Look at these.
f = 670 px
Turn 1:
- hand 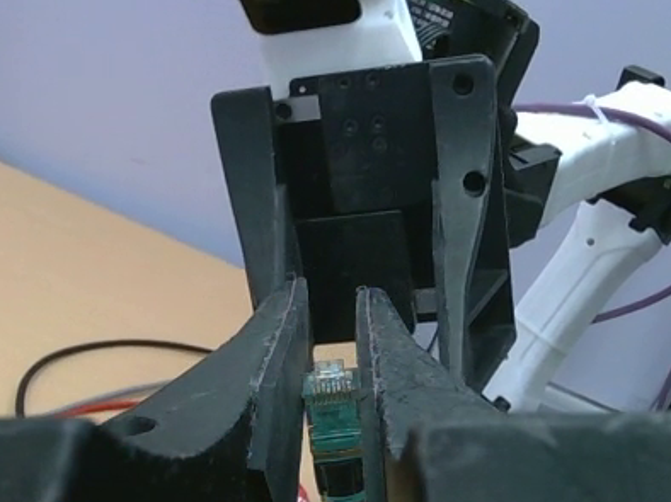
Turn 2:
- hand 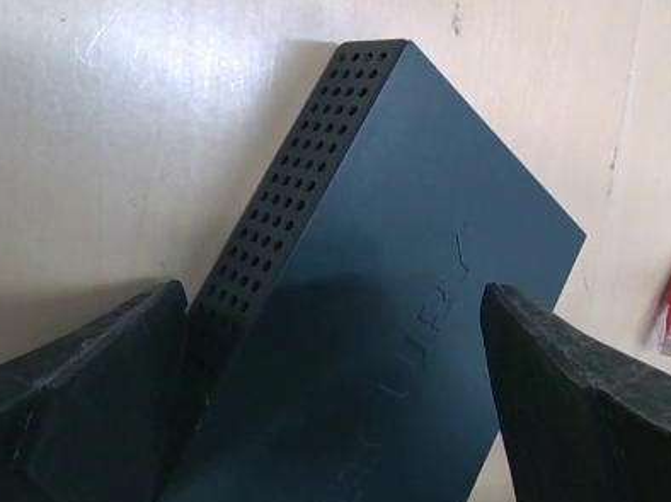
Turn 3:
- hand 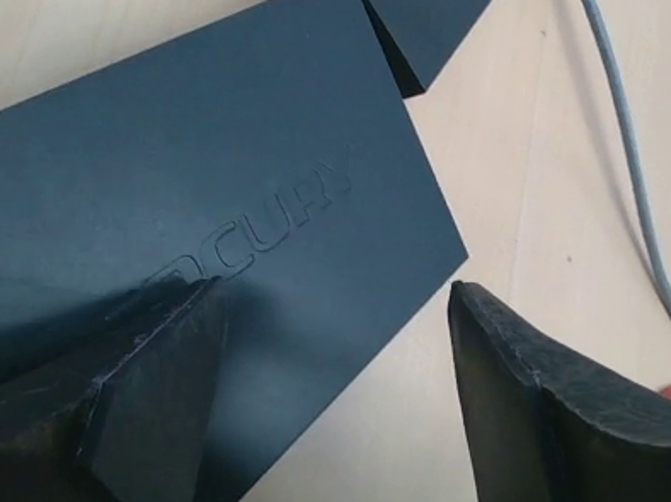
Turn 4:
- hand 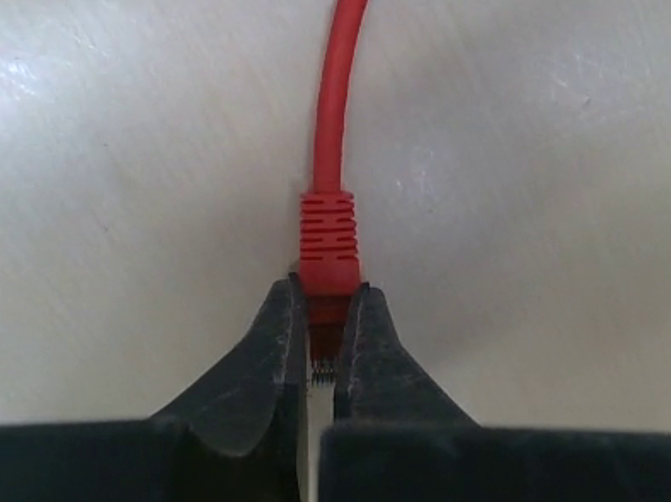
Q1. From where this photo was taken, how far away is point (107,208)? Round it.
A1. About 0.14 m

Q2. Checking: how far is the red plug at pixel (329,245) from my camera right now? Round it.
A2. About 0.14 m

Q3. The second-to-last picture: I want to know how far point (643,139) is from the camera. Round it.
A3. About 0.38 m

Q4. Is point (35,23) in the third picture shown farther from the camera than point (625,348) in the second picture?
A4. No

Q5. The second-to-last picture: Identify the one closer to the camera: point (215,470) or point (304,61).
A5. Point (215,470)

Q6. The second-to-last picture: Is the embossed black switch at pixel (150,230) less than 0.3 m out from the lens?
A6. Yes

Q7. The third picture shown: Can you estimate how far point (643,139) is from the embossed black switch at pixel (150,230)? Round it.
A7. About 0.33 m

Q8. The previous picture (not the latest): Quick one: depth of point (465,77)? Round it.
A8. About 0.26 m

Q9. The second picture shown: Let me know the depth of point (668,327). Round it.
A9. About 0.29 m

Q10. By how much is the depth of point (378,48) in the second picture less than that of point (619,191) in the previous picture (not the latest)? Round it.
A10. 0.20 m

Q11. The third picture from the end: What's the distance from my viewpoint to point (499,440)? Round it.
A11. About 0.24 m

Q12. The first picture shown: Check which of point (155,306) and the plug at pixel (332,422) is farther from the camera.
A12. Point (155,306)

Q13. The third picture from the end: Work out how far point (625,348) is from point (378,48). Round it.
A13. About 0.20 m

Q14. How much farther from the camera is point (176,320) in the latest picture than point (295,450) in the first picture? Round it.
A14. 0.03 m

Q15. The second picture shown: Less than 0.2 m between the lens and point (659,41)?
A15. No

